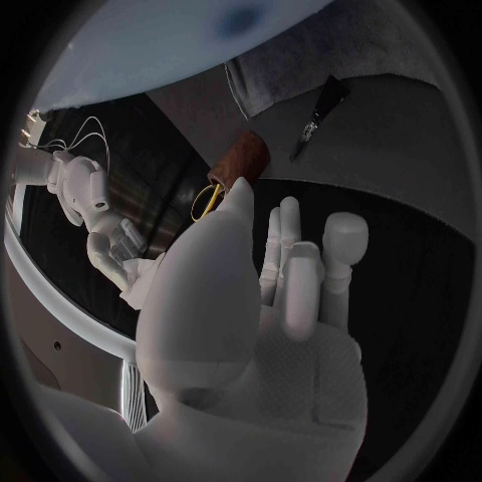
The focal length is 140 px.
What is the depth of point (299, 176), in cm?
27.8
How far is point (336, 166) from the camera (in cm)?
18.7
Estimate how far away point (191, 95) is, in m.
0.270
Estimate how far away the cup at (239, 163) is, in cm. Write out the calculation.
Actual span ≈ 8.1 cm
Opposite edges: (226, 152), (258, 178)
Apparent span = √((258 - 226)² + (178 - 152)²) = 41 px
Distance from the camera = focal length × actual span / apparent span = 140 × 8.1 / 41 = 27.7 cm
